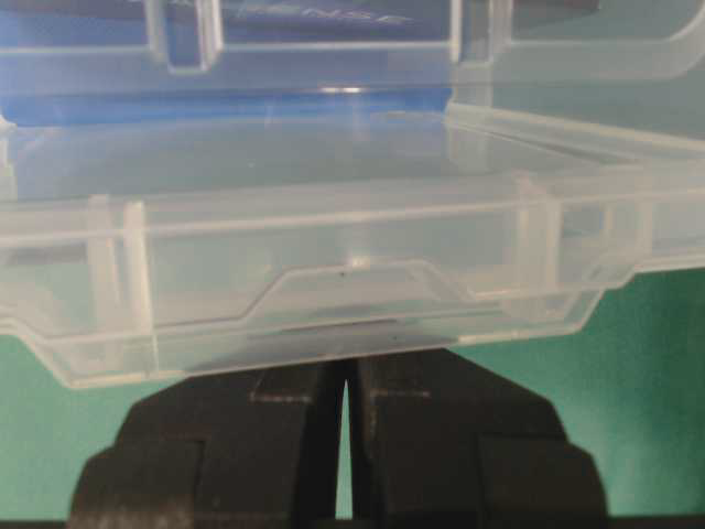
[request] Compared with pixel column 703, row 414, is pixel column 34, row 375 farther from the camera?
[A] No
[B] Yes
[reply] [A] No
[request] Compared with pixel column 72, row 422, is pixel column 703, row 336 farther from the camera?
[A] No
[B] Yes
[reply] [B] Yes
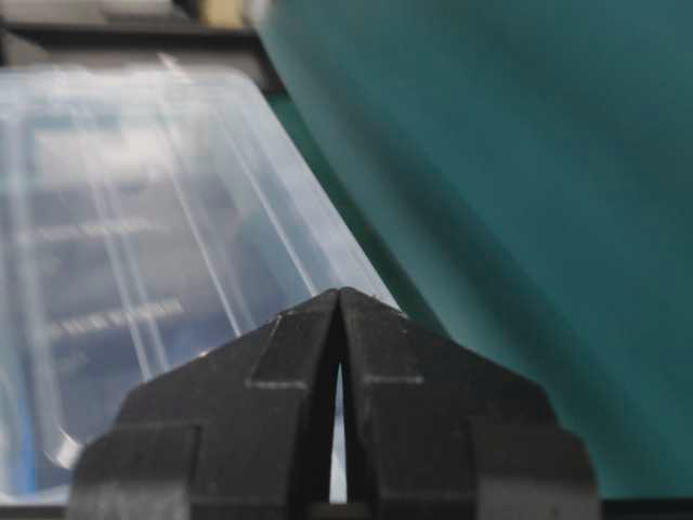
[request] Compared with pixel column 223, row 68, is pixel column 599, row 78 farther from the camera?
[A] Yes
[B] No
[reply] [B] No
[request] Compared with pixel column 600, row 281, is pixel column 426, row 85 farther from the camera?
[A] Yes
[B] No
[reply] [A] Yes
